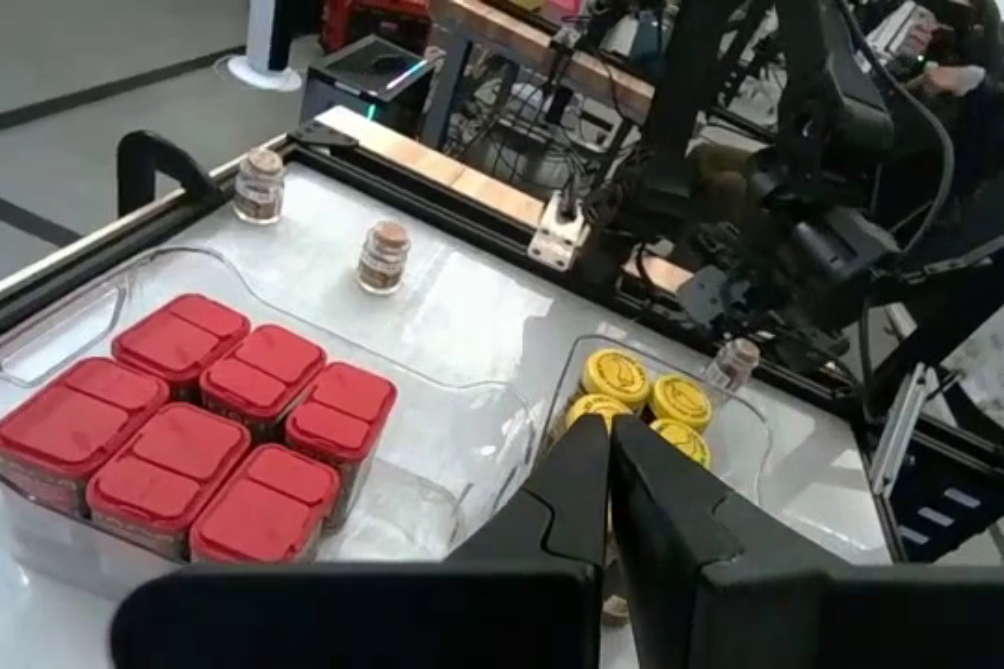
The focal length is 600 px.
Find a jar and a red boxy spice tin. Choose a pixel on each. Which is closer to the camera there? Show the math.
Jar: at (261, 168), depth ≈ 55.0 cm
Red boxy spice tin: at (257, 526), depth ≈ 27.8 cm
Depths: 27.8 < 55.0
Answer: red boxy spice tin
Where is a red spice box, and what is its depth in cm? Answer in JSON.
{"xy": [62, 433], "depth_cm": 27.4}
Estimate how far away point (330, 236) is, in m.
0.606
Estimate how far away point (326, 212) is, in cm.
63.4
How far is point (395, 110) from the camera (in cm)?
181.5
